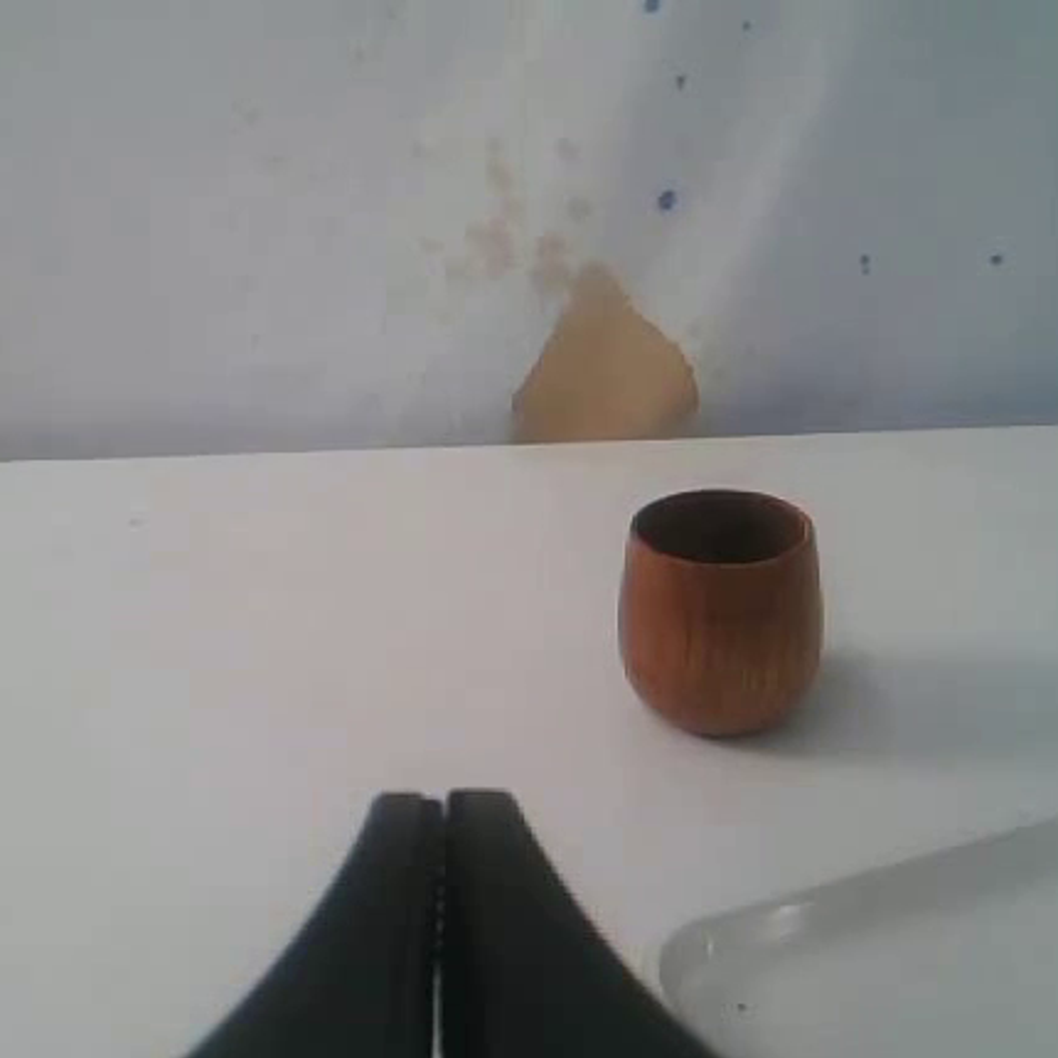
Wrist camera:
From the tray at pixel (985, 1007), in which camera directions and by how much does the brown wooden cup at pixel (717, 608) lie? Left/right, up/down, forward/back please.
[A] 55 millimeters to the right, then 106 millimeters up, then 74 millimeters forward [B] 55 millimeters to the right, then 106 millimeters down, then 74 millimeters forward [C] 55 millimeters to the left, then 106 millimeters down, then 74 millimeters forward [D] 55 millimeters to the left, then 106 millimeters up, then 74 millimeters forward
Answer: D
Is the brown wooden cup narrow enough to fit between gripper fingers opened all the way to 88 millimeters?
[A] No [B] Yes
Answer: B
